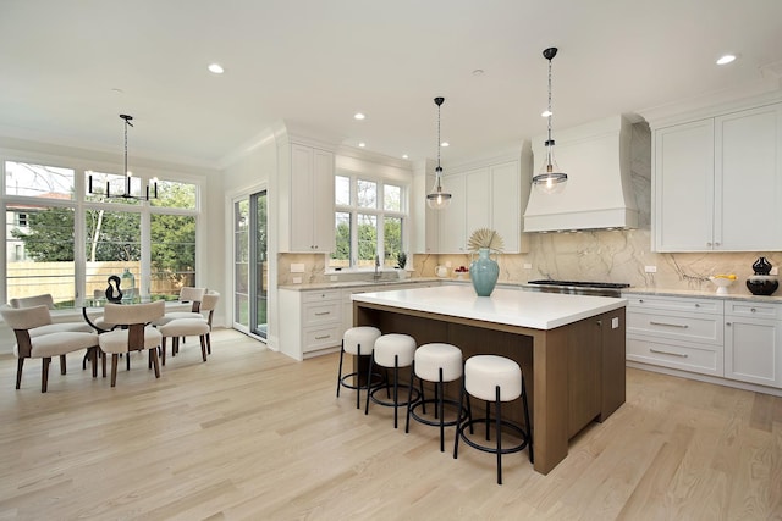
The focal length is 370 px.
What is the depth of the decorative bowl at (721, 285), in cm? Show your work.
Opposite edges: (709, 279), (736, 279)
True size ≈ 26.6 cm
Size in pixels = 736 − 709 = 27 px
Depth = focal length × true size / size in pixels = 370 × 26.6 / 27 = 364.5 cm
